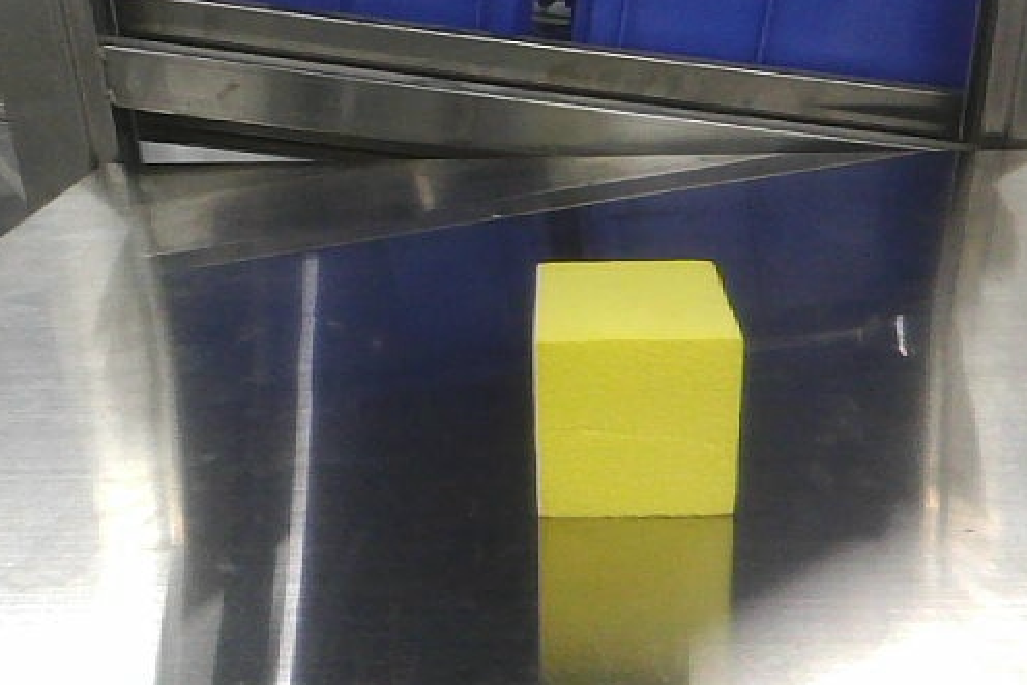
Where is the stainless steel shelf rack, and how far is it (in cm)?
(48, 116), 65.6 cm
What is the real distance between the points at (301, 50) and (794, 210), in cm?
37.2
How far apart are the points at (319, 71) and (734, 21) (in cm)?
29.0
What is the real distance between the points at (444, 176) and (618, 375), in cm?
41.6
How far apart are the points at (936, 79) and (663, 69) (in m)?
0.204
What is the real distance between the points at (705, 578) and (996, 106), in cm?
47.4
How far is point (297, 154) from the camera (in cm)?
74.8
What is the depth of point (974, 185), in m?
0.686
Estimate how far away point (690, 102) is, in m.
0.705
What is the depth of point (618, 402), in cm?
29.3
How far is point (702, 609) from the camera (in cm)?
32.1
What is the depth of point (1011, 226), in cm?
68.1
